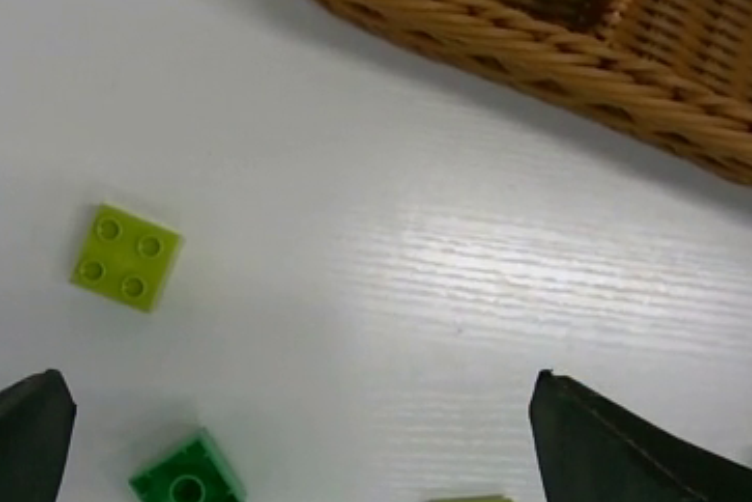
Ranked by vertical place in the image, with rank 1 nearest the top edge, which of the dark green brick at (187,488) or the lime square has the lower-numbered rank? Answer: The lime square
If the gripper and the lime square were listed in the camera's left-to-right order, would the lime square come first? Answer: Yes
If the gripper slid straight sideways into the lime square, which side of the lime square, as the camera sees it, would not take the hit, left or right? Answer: Left
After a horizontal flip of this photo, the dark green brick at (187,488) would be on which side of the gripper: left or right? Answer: Right
